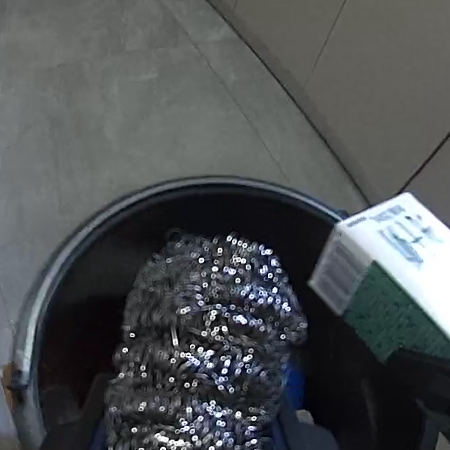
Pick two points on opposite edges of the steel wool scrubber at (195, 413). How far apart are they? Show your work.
Actual span ≈ 3.8 cm
Opposite edges: (105, 394), (270, 430)
Span in the image = √((270 - 105)² + (430 - 394)²) = 169 px
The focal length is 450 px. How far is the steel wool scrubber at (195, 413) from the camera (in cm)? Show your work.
Distance from the camera = focal length × actual span / span in the image = 450 × 3.8 / 169 = 10.1 cm
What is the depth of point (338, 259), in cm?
16.5
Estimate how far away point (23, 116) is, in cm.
110.6
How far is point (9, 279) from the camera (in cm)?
90.8
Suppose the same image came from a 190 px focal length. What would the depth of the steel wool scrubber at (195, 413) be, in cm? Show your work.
Distance from the camera = focal length × actual span / span in the image = 190 × 3.8 / 169 = 4.3 cm
